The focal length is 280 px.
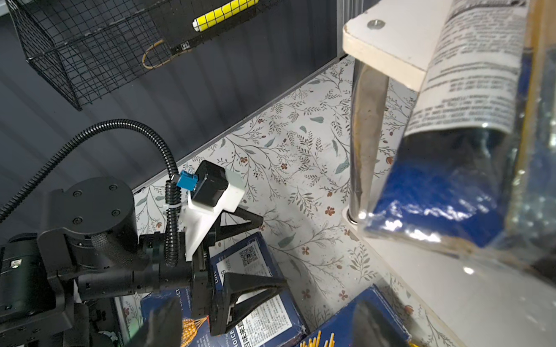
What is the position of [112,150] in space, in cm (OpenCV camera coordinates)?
(-34.6, -4.6, 58.0)

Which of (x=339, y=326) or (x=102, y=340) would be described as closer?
(x=339, y=326)

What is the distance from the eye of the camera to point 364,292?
0.40 metres

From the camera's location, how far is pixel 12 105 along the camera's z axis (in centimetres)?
43.6

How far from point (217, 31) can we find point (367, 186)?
283mm

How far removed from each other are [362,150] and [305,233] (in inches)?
9.30

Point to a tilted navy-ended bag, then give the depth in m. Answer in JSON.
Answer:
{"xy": [513, 81], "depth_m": 0.119}

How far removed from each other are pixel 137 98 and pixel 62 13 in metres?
0.18

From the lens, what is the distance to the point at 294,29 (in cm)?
65.3

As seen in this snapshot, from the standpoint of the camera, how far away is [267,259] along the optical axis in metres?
0.41

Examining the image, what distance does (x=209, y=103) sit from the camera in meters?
0.64

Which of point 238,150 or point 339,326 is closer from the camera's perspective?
point 339,326

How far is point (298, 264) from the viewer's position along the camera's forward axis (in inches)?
18.57

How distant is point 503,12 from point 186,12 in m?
0.36

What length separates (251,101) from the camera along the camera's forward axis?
70.9cm

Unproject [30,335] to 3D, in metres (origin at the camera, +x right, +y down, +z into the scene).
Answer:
(-0.214, 0.131, 0.247)

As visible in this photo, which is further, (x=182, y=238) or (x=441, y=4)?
(x=182, y=238)

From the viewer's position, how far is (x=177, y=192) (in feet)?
0.88
